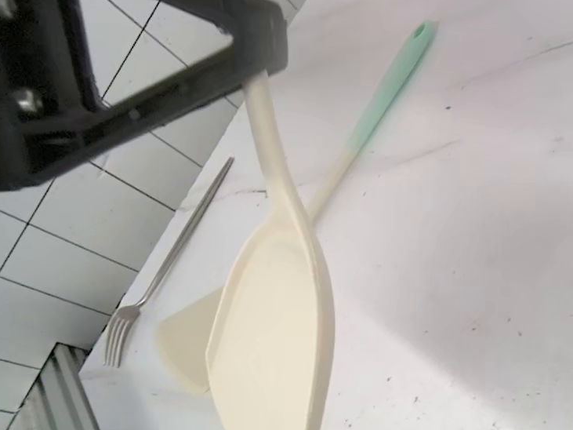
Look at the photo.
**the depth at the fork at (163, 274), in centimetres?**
56.2 centimetres.

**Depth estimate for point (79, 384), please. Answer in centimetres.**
59.5 centimetres.

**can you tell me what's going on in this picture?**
a black gripper is holding a cream-colored spoon-like utensil over a white surface where a fork and another utensil with a mint green handle are lying.

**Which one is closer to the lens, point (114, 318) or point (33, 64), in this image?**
Point (33, 64).

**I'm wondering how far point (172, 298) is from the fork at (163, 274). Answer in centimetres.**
3.8 centimetres.

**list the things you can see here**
a black gripper, a cream spoon-like utensil, a cream utensil with a mint green handle, a metal fork, a white countertop and white tiles.

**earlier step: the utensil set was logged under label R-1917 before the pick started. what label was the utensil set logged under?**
label R-1917

